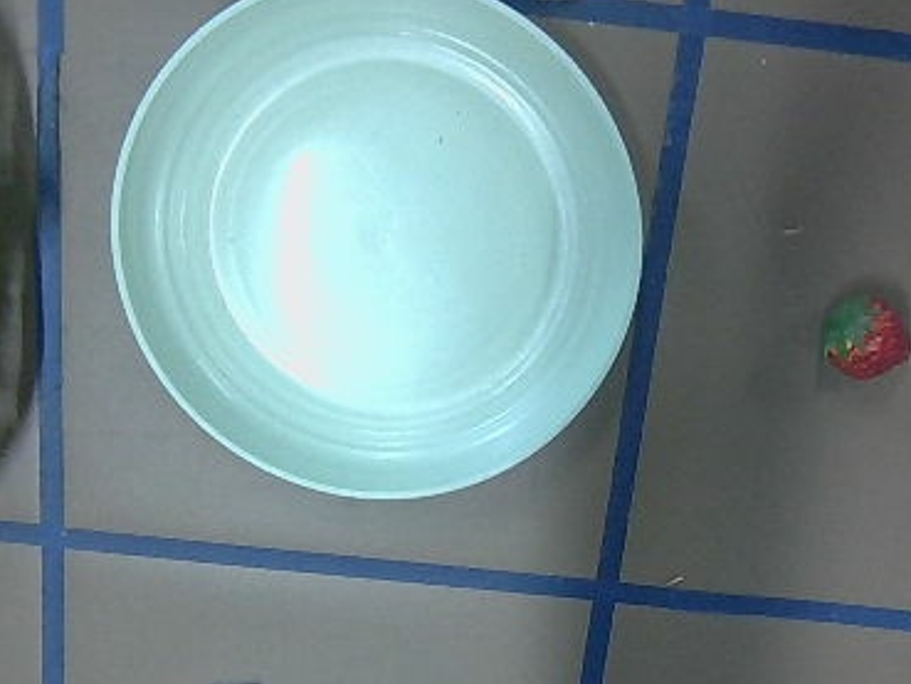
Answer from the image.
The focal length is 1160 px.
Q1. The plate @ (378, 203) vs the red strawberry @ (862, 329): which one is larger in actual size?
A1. The plate

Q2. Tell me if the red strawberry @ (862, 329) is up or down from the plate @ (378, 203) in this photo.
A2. Down

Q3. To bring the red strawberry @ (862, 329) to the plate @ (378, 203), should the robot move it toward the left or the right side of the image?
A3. Left

